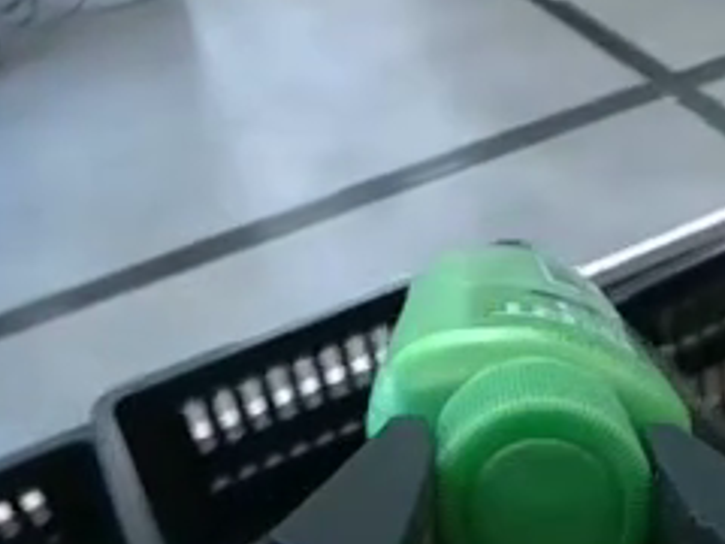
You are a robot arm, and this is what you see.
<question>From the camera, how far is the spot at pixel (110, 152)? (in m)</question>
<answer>2.12 m</answer>
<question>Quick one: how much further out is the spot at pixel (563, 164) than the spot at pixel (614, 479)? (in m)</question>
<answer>1.72 m</answer>
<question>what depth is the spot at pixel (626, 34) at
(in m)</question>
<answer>2.19 m</answer>
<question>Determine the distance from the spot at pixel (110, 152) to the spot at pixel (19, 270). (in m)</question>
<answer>0.40 m</answer>
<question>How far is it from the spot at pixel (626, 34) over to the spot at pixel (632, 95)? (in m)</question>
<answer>0.27 m</answer>
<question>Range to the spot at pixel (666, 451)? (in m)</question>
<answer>0.09 m</answer>
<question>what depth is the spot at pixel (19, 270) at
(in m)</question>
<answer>1.82 m</answer>
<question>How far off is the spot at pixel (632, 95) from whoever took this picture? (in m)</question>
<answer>1.98 m</answer>
